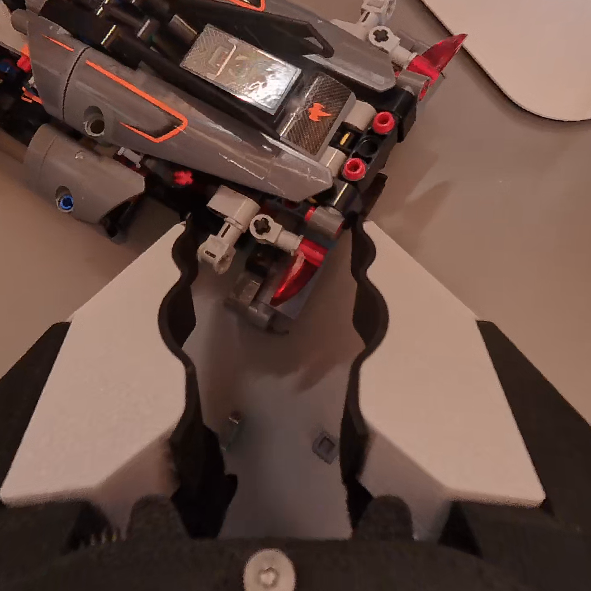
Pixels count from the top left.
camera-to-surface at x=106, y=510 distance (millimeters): 64
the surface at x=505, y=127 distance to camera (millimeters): 182
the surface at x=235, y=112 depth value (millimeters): 122
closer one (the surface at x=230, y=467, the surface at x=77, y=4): surface at x=77, y=4
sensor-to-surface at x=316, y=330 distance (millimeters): 176
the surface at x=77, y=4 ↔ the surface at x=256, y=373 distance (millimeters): 138
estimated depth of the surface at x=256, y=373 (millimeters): 175
